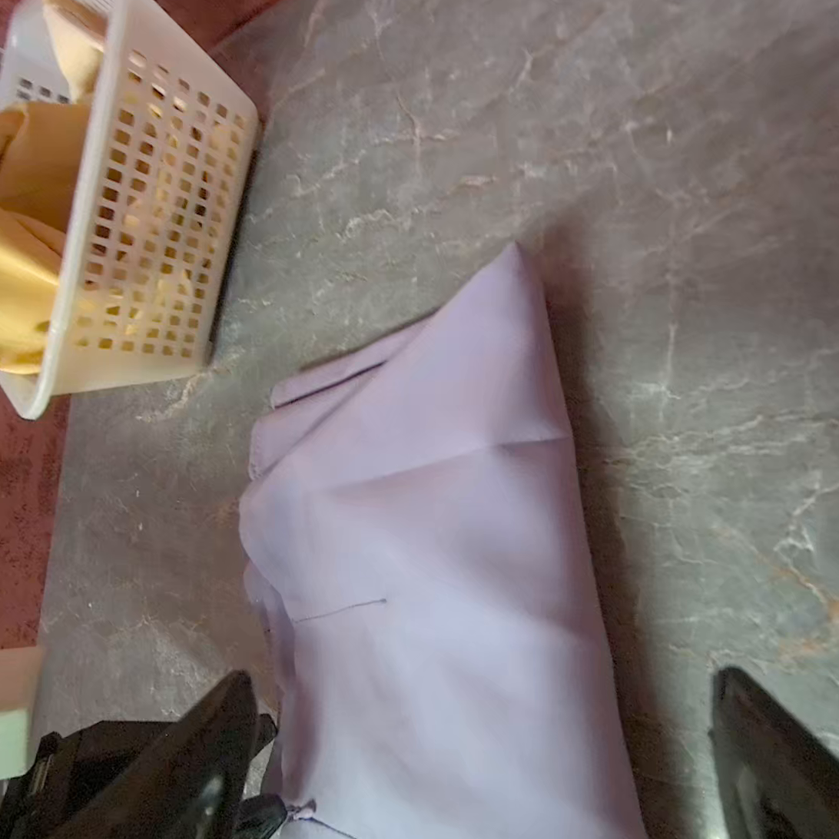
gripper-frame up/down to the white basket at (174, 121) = 9.6 centimeters up
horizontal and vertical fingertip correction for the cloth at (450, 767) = 1.0 centimeters left and 9.5 centimeters down
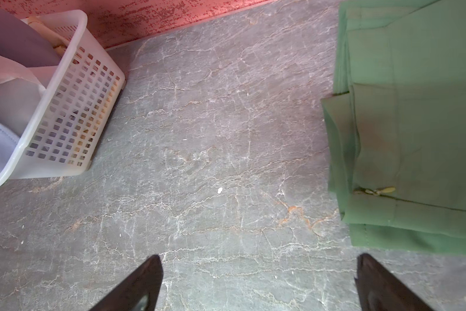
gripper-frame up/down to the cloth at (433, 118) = 3.9 centimeters up
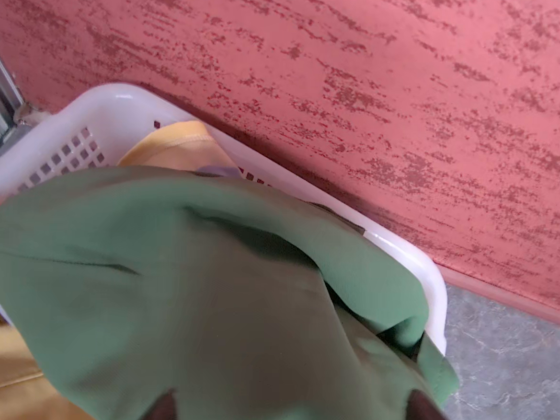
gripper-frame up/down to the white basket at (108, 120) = 3.7 centimeters up
